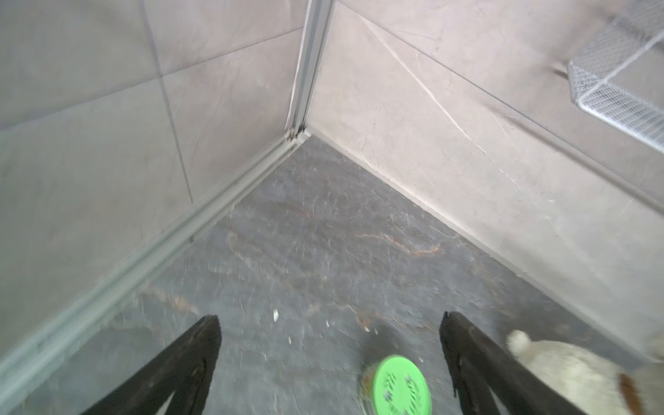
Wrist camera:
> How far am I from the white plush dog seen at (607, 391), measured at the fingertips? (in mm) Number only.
388
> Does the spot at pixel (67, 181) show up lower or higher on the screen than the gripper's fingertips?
higher
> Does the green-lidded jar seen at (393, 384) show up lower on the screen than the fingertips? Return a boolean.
true
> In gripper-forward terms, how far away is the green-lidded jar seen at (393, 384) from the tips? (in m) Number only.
0.078
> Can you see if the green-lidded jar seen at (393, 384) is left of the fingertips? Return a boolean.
false
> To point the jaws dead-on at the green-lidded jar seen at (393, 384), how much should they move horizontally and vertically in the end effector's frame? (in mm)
67 to the right / 194 down
